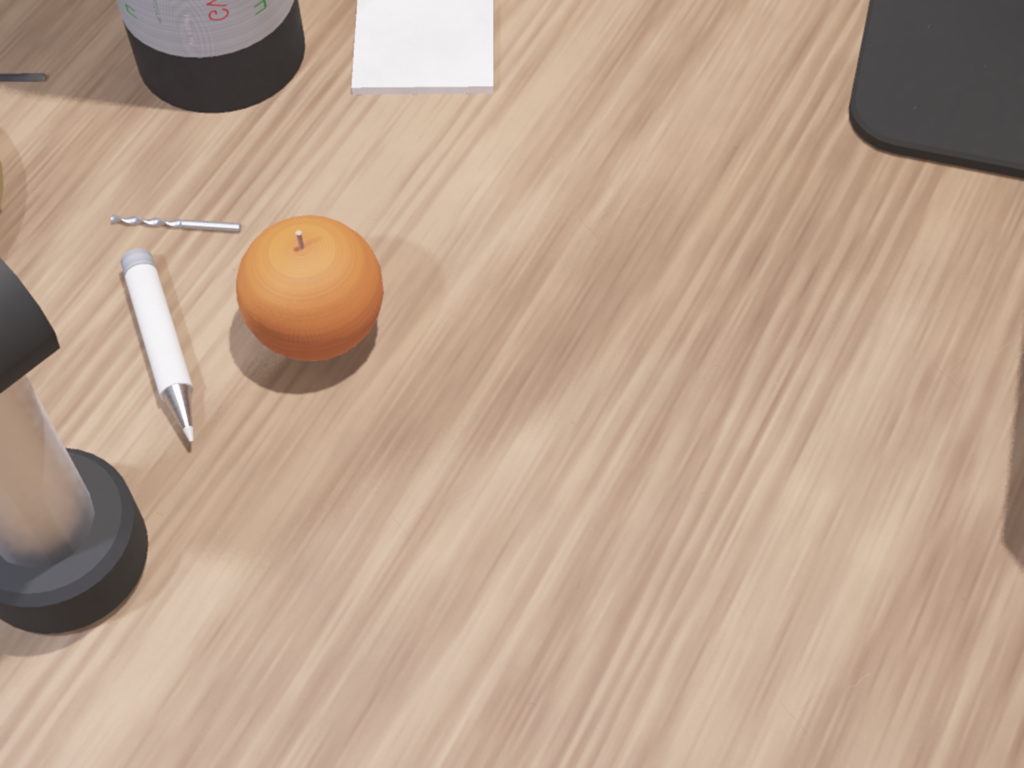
In this image, the depth of the spot at pixel <454, 701> is roughly 0.59 m.
Between the marker @ <159, 336> and the spot at pixel <893, 132>, the distance is 0.37 m.
The spot at pixel <134, 449> and the spot at pixel <895, 110> sit about 0.40 m from each other.
